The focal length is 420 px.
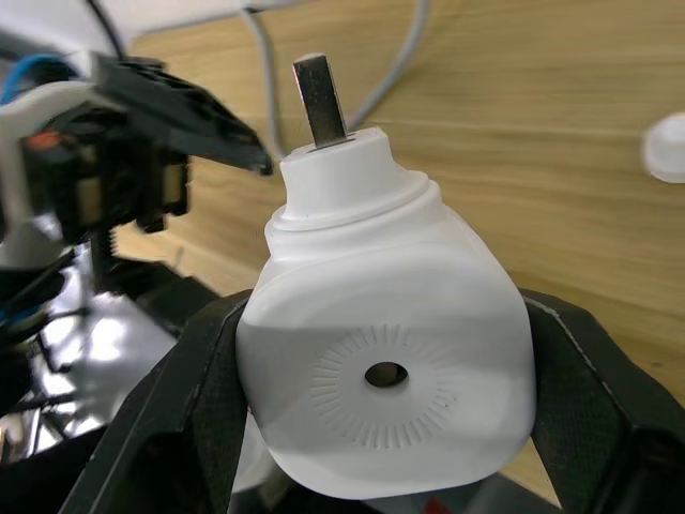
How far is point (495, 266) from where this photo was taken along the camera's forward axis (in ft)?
0.24

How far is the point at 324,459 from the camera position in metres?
0.09

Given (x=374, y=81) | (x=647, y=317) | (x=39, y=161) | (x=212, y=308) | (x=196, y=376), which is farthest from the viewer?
(x=374, y=81)

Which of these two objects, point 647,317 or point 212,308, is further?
point 647,317

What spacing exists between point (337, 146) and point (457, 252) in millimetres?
29

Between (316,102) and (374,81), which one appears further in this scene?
(374,81)

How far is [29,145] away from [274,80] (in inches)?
10.73

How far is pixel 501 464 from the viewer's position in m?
0.08

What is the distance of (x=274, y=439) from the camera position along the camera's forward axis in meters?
0.08

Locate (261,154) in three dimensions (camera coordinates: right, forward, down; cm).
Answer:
(-2.8, 14.2, -3.6)

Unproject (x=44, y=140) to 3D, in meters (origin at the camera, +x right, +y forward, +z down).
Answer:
(-0.105, 0.142, -0.042)

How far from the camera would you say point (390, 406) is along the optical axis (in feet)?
0.27

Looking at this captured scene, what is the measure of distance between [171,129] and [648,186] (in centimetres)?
21.2

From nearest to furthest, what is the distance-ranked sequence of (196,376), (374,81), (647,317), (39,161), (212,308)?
(196,376) < (212,308) < (39,161) < (647,317) < (374,81)

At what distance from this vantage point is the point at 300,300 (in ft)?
0.24

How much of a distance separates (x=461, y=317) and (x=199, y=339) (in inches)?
1.85

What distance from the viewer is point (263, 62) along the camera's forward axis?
1.280 feet

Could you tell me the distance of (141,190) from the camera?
0.17m

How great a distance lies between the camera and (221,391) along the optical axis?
0.07 m

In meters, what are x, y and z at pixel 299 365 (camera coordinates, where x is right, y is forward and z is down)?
(-0.008, 0.078, 0.020)

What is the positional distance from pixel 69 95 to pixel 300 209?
0.13 m

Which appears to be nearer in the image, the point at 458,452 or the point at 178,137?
the point at 458,452

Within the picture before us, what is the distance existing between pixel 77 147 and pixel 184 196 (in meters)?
0.05
